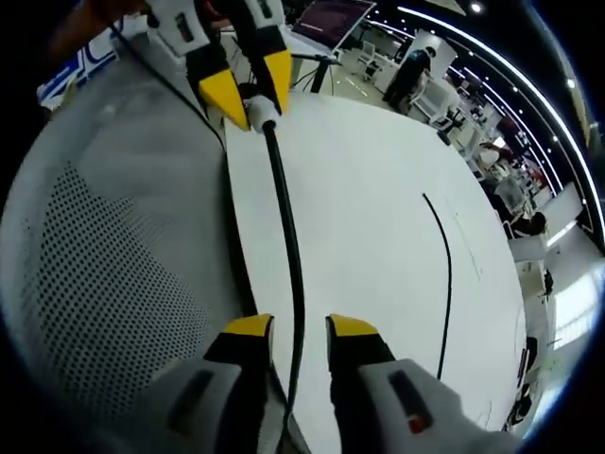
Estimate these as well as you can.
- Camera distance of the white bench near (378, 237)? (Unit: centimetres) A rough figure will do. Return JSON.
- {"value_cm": 33}
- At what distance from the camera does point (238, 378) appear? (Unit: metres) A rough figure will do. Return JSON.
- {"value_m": 0.05}
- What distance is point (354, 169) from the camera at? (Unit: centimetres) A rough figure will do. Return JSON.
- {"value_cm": 39}
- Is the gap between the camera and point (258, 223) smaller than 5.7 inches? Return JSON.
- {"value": false}
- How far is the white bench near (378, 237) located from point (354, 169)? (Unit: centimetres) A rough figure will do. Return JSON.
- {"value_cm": 16}
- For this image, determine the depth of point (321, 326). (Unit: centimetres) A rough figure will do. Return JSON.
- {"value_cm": 23}
